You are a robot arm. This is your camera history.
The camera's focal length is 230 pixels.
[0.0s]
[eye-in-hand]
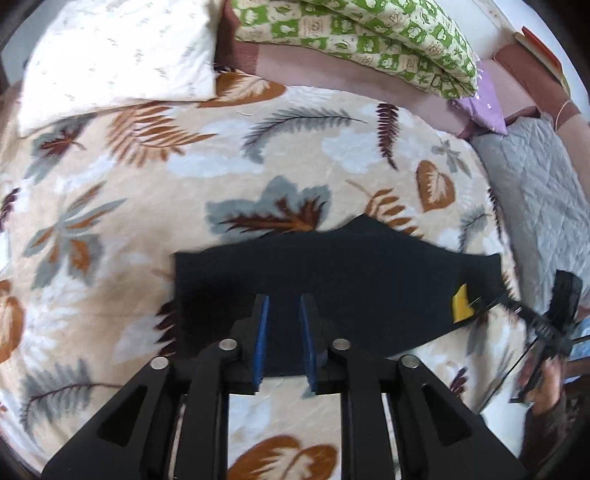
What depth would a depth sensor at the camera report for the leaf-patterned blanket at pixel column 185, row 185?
The leaf-patterned blanket at pixel column 185, row 185 sits about 24 cm away.
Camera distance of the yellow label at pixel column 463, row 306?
About 26 cm.
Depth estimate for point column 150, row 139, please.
It's 25 cm away.
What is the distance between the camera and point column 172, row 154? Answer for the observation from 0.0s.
Point column 172, row 154 sits about 25 cm away.
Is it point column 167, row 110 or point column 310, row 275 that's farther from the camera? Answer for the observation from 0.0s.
Point column 167, row 110 is further away.
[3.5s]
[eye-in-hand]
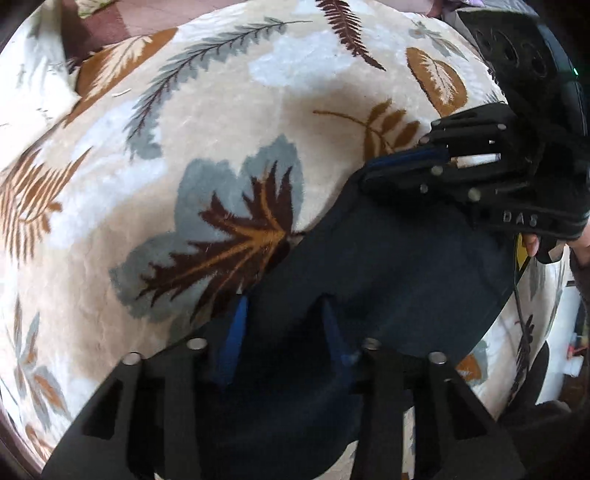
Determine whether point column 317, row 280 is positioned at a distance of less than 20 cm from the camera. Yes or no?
Yes
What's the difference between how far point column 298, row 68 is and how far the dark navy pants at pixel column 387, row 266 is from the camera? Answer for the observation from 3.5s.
I'd say 3 cm.
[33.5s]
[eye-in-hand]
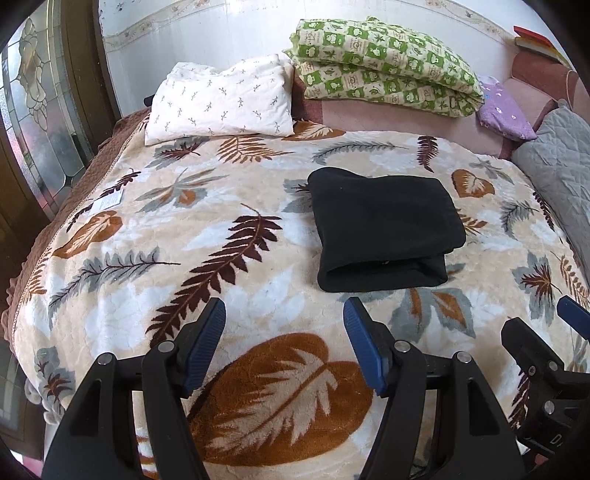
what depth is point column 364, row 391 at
Around 14 cm.
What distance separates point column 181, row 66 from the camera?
The depth is 52 cm.
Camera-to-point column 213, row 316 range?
Somewhere near 10 cm.
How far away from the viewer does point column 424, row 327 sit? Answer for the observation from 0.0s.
24 cm or so.
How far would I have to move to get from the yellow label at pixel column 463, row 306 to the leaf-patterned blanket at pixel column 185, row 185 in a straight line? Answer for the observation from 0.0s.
About 43 cm.
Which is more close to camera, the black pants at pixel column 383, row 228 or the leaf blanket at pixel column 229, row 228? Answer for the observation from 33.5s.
The black pants is closest.
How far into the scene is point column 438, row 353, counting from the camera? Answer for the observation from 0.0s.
Roughly 24 cm from the viewpoint.
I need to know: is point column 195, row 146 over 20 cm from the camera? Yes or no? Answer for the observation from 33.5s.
Yes
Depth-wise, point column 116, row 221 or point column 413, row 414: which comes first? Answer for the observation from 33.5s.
Point column 413, row 414 is the nearer one.
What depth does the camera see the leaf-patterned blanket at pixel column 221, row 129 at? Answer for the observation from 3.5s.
14 cm or so.
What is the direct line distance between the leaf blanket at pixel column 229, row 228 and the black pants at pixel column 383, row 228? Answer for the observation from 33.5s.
Looks like 18 cm.
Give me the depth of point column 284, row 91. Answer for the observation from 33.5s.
Its depth is about 46 cm.
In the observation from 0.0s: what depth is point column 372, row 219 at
Point column 372, row 219 sits about 27 cm away.
